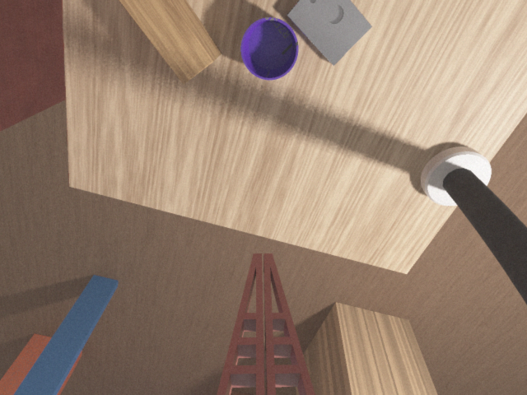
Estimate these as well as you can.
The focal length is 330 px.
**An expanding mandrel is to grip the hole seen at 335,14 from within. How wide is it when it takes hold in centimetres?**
approximately 1.9cm

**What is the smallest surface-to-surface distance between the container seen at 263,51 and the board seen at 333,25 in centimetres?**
approximately 0.6cm

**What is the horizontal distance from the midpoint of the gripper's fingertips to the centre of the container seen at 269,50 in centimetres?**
approximately 3.1cm

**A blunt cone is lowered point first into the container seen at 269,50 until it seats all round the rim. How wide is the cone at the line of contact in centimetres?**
approximately 6.2cm

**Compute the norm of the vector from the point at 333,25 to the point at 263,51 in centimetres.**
approximately 8.9cm

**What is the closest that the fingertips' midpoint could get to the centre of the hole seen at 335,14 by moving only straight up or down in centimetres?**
approximately 9.3cm

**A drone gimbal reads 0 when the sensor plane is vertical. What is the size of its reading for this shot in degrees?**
approximately 58°

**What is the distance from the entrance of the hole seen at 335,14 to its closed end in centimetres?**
approximately 0.4cm

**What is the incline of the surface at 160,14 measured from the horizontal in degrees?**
approximately 0°

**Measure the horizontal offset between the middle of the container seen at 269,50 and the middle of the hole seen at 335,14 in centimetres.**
approximately 8.2cm

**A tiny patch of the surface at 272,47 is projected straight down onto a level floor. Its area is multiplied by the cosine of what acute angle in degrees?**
approximately 0°

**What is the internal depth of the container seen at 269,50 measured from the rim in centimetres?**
approximately 3.2cm

